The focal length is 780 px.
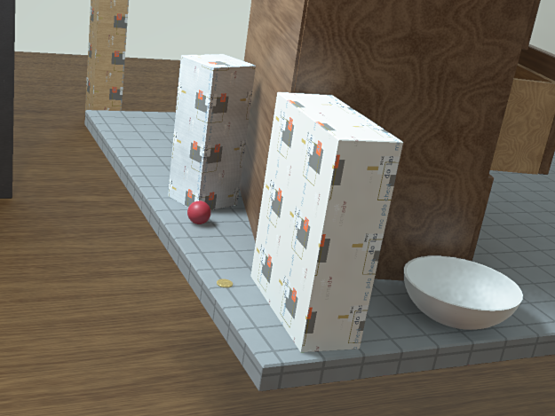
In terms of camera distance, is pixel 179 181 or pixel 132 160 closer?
pixel 179 181

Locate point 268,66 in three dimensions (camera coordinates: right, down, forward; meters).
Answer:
(-0.011, -0.179, 0.992)

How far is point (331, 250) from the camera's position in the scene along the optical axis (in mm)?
722

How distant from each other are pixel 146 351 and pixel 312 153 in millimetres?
1386

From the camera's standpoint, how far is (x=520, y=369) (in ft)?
7.207

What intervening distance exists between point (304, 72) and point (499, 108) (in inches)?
8.91

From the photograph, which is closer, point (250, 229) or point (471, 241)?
point (471, 241)

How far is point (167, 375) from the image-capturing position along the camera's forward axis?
6.286ft

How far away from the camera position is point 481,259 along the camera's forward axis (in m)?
1.044

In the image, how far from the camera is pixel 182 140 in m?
1.050

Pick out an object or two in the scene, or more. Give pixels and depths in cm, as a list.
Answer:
- box (323,218): 70.8 cm
- bowl (461,290): 91.4 cm
- ball (199,212): 99.9 cm

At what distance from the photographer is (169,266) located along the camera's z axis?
2478mm

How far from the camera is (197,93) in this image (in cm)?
101.2

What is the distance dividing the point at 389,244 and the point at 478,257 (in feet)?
0.606

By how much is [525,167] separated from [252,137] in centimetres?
36.1

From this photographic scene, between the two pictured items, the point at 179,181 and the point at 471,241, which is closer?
the point at 471,241

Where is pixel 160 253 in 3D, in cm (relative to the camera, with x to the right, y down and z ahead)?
(-38.5, 14.9, 256.0)

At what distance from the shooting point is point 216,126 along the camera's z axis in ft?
3.345
